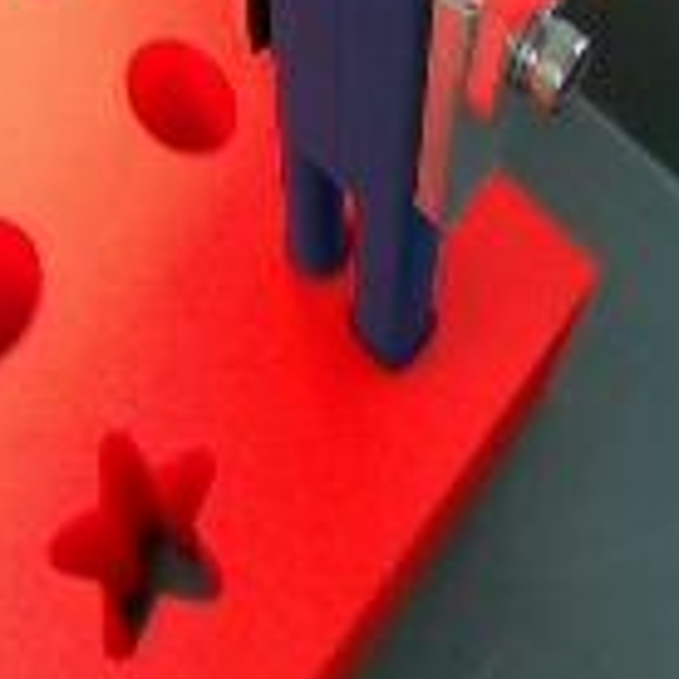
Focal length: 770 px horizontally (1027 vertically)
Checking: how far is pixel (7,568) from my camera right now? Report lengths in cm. Around 16.4 cm.
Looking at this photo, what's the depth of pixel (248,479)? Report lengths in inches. Around 6.9 in.
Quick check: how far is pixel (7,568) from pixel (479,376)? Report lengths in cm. Around 11.0 cm.
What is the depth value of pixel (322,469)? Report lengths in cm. Around 17.6 cm.
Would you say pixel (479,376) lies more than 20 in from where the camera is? No.
